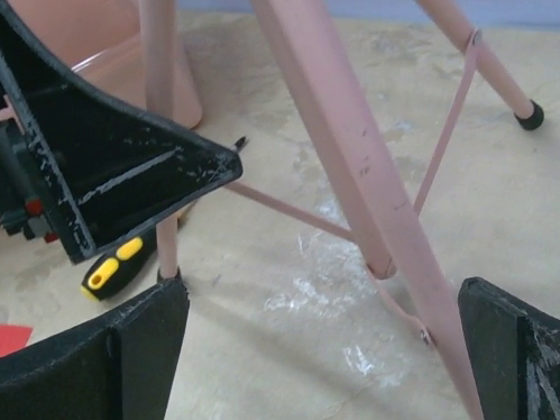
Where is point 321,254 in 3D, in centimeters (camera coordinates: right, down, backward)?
(3.3, 3.5, -37.7)

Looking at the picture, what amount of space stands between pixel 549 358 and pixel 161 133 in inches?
6.65

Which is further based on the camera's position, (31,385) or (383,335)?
(383,335)

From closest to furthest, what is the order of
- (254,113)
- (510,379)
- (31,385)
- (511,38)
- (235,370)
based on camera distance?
(31,385) < (510,379) < (235,370) < (511,38) < (254,113)

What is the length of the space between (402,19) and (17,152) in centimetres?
44.0

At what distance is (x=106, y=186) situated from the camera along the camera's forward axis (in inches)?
8.03

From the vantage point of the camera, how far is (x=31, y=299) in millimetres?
465

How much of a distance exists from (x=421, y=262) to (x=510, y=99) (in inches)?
9.10

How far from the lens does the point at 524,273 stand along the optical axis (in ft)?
1.011

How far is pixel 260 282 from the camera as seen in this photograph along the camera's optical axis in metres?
0.383

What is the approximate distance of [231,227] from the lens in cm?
42.8

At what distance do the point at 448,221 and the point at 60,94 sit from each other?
0.269 meters

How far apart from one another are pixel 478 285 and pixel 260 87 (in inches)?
17.12

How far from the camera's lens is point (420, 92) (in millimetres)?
442

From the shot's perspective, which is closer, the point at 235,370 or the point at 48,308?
the point at 235,370

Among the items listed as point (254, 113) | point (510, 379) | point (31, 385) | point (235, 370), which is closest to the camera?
point (31, 385)

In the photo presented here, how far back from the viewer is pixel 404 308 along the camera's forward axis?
12.82 inches

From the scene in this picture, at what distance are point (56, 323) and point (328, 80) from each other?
38.3 cm

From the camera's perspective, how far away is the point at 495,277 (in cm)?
31.4

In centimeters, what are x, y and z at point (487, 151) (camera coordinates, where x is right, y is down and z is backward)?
(16.6, -4.7, -37.7)

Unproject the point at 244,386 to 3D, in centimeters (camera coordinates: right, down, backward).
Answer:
(-2.4, 12.3, -33.6)

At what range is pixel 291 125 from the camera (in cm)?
47.9

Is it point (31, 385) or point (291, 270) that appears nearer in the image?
point (31, 385)
